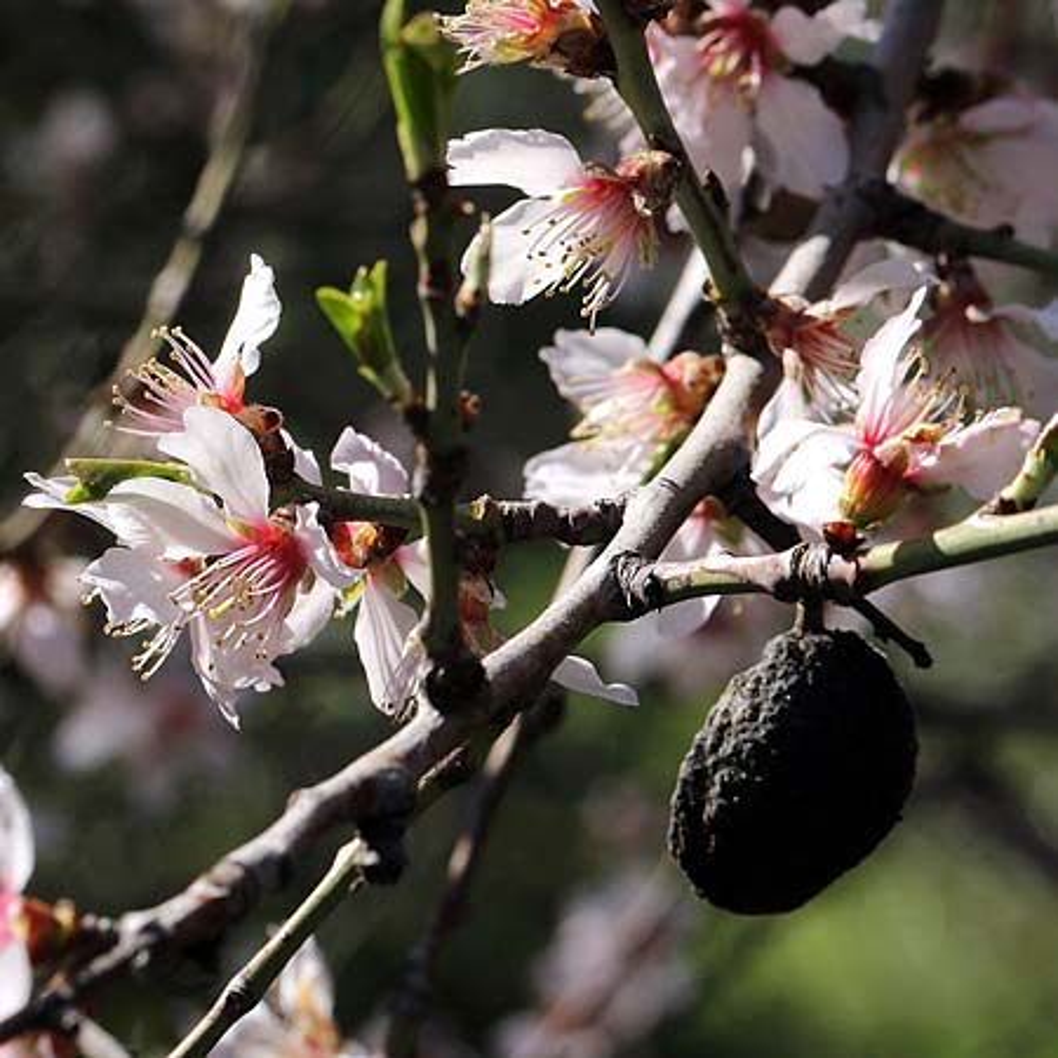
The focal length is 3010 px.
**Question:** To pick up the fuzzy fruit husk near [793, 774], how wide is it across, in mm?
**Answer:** 24 mm

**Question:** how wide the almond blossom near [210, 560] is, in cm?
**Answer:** 2.9 cm

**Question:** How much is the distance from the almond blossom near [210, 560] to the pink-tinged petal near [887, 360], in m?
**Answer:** 0.088 m

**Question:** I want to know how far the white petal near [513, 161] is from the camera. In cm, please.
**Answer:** 39.4 cm

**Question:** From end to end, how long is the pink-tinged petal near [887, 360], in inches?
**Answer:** 0.7 in

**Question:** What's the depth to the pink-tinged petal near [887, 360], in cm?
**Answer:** 37.7 cm

